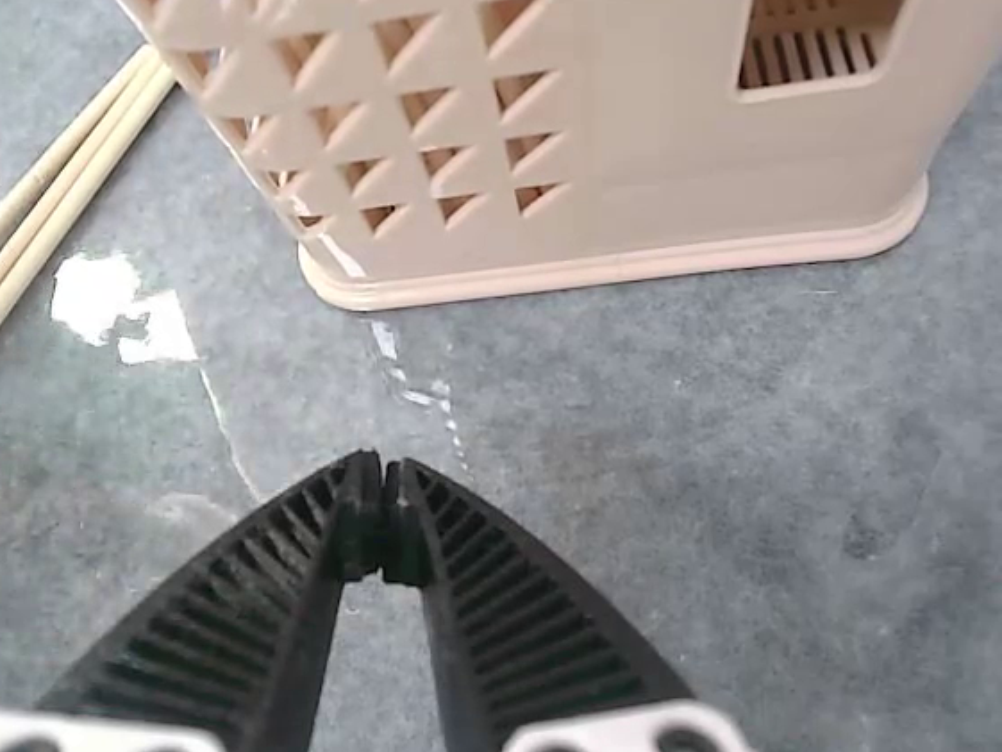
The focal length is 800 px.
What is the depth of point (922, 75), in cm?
13.1
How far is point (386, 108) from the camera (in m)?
0.13
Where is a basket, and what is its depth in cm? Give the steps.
Location: (663, 152)
Endpoints: (206, 114), (958, 114)
Apparent span = 958 − 206 = 752 px
True span ≈ 13.0 cm
Depth = focal length × true span ÷ apparent span = 800 × 13.0 ÷ 752 = 13.8 cm
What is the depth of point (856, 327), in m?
0.17
